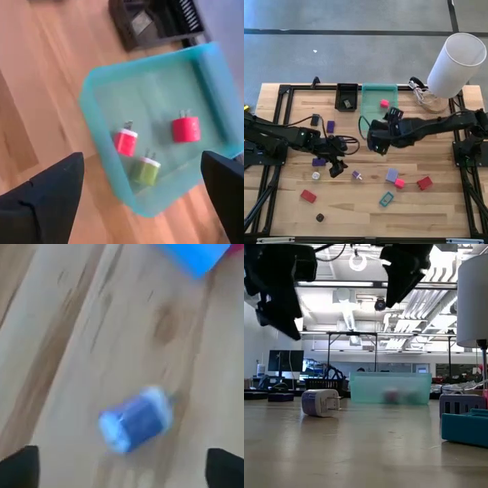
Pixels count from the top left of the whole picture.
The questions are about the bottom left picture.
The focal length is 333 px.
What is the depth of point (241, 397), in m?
0.26
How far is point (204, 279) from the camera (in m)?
0.27
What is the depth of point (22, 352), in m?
0.22
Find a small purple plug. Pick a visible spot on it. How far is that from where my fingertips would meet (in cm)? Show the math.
Where the fingertips would meet: pixel (123, 467), depth ≈ 11.0 cm
Small purple plug: pixel (135, 418), depth ≈ 20.4 cm
Forward = object depth − fingertip depth = 20.4 − 11.0 = 9.4 cm
Right of the fingertips ≈ 1.6 cm
Down from the fingertips ≈ -1.3 cm
Straight-line distance = √(forward² + right² + down²) = √(9.4² + 1.6² + (-1.3)²) = 9.6 cm
